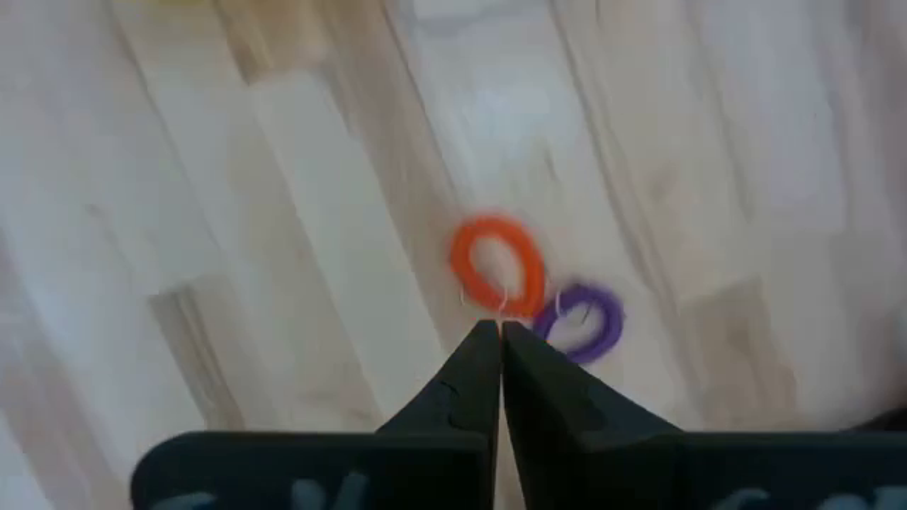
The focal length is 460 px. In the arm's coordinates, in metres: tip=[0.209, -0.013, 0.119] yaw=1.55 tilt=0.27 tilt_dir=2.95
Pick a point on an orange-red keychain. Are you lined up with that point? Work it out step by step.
Orange-red keychain: pixel (498, 265)
Going straight down, the gripper lands at: (464, 271)
Error right in the image ~ 0.018 m
Error up in the image ~ 0.003 m
Image right, in the arm's axes = (cos(yaw), sin(yaw)) = (cos(1.55), sin(1.55)) = (0.021, 1.000)
Image up, in the arm's axes = (-sin(yaw), cos(yaw)) = (-1.000, 0.021)
Move = error right * image right + error up * image up = 0.018 * (0.021, 1.000) + 0.003 * (-1.000, 0.021) = (-0.003, 0.018) m
Target = tip + move = (0.209, -0.013) + (-0.003, 0.018) = (0.206, 0.005) m
Distance to move = sqrt((-0.003)**2 + 0.018**2) = 0.018 m
Lined up (within 0.02 m)? 0.018 < 0.02, so yes
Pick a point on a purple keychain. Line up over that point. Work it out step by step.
Purple keychain: pixel (581, 319)
Going straight down, the gripper lands at: (464, 271)
Error right in the image ~ 0.064 m
Error up in the image ~ -0.026 m
Image right, in the arm's axes = (cos(yaw), sin(yaw)) = (cos(1.55), sin(1.55)) = (0.021, 1.000)
Image up, in the arm's axes = (-sin(yaw), cos(yaw)) = (-1.000, 0.021)
Move = error right * image right + error up * image up = 0.064 * (0.021, 1.000) + (-0.026) * (-1.000, 0.021) = (0.027, 0.063) m
Target = tip + move = (0.209, -0.013) + (0.027, 0.063) = (0.236, 0.050) m
Distance to move = sqrt(0.027**2 + 0.063**2) = 0.069 m
Already lined up (within 0.02 m)? 0.069 >= 0.02, so no
